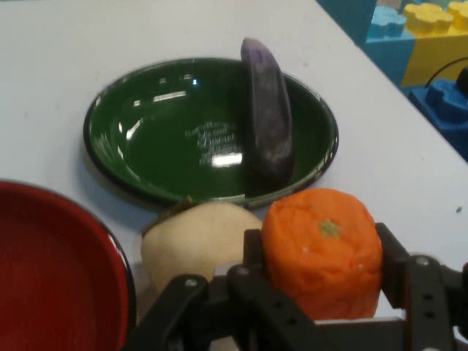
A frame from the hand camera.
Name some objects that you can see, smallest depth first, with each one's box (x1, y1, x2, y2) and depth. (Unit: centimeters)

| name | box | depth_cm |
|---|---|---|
| beige toy vegetable | [141, 202, 262, 292] | 25.4 |
| red bowl | [0, 181, 136, 351] | 28.7 |
| purple toy eggplant | [241, 39, 295, 186] | 36.9 |
| green oval bowl | [83, 58, 339, 206] | 43.3 |
| blue toy block | [410, 79, 468, 161] | 92.8 |
| blue toy block | [317, 0, 377, 47] | 110.2 |
| blue toy block | [363, 6, 415, 86] | 119.7 |
| yellow toy block | [401, 1, 468, 86] | 122.4 |

